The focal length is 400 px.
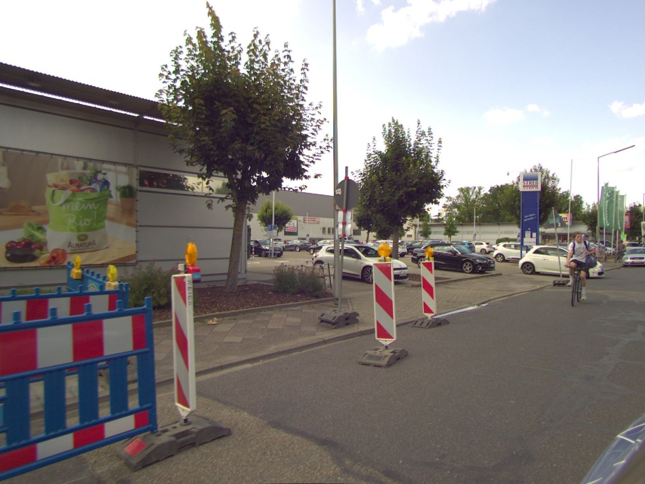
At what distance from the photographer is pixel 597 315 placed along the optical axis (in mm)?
8535

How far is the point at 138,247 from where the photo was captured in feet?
37.9

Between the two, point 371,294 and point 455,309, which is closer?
point 455,309

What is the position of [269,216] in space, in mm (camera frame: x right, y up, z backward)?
(-6763, 3139, -51030)

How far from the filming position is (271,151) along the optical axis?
9.38 meters

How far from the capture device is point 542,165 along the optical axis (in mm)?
30718

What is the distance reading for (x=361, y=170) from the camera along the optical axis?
19.3 metres

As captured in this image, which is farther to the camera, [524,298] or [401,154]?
[401,154]

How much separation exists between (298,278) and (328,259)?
17.4ft

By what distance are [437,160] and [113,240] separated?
1273 centimetres

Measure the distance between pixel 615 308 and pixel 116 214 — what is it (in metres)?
12.9

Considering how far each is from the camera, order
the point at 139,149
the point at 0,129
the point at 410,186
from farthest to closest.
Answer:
the point at 410,186
the point at 139,149
the point at 0,129

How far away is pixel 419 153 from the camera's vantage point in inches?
715

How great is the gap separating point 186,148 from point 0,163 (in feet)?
14.0

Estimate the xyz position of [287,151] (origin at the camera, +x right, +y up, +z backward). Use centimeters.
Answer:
(-100, 249, -1135)

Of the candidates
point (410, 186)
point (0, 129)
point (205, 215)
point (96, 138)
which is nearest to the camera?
point (0, 129)

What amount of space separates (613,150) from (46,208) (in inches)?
1512

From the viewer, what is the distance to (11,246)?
932 centimetres

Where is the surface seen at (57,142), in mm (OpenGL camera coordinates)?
(-6840, 2466, -10065)

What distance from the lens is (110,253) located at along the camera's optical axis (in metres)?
11.0

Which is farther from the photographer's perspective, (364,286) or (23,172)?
(364,286)

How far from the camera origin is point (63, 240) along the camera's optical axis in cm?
1012

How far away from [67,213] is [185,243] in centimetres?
345
